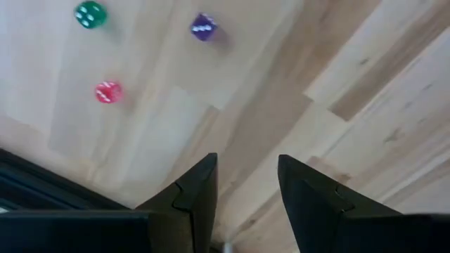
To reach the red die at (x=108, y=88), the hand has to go left.
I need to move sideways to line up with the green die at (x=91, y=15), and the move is 4.0 inches left.
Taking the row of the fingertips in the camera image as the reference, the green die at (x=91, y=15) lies above it.
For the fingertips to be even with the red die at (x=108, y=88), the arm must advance 3.3 inches.
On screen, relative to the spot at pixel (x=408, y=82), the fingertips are lower.
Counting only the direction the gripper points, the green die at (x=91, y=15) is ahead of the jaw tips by 2.9 inches.
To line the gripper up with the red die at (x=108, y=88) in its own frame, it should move 4.1 inches left and 0.9 inches up.
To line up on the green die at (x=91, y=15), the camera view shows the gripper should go up.
